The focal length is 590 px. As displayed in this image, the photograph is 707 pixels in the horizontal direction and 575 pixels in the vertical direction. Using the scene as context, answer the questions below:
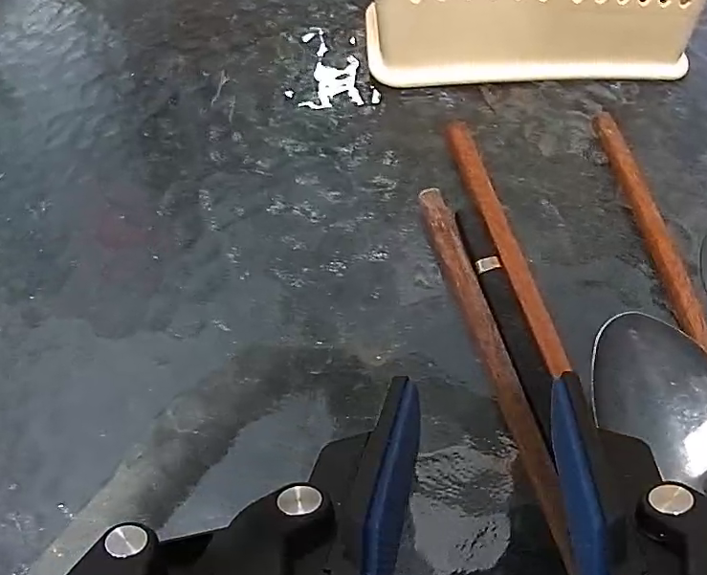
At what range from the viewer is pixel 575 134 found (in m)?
0.193

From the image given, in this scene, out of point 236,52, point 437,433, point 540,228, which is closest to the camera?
point 437,433

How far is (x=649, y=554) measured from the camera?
66 mm

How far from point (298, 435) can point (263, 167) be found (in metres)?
0.094

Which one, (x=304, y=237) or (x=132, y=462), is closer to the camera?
(x=132, y=462)

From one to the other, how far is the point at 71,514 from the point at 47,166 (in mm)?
135

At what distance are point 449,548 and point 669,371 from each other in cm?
6.7

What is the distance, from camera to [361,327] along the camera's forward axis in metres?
0.162

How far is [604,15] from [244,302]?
0.159 metres

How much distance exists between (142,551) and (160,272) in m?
0.116

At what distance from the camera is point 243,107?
0.709 feet

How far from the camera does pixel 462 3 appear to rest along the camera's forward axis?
7.15 inches

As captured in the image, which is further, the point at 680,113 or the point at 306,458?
the point at 680,113

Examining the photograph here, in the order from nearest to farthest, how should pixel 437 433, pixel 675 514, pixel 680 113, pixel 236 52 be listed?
pixel 675 514 < pixel 437 433 < pixel 680 113 < pixel 236 52

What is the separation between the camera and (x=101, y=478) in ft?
0.476

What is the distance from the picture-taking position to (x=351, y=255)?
17.5 centimetres

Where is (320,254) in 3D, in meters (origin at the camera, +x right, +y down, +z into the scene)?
(-0.010, -0.010, 0.176)

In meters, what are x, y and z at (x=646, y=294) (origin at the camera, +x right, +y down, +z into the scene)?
(0.085, 0.003, 0.157)

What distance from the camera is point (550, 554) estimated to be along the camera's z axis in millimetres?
124

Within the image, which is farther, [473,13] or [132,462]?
[473,13]

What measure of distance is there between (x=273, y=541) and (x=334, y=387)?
79mm

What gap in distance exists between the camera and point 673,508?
2.71 inches

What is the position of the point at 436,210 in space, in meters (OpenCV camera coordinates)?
(0.026, -0.024, 0.180)
